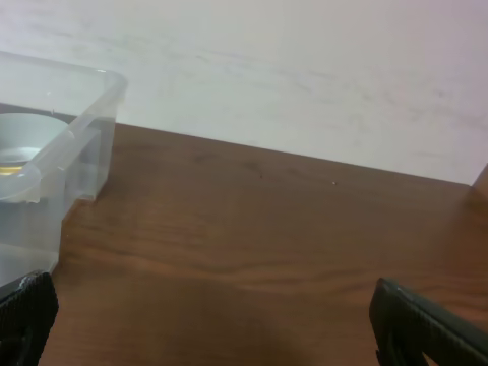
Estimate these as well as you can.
hand lateral shift for the container @ (4, 211): 0.123m to the left
the container @ (4, 211) z-depth: 0.196m
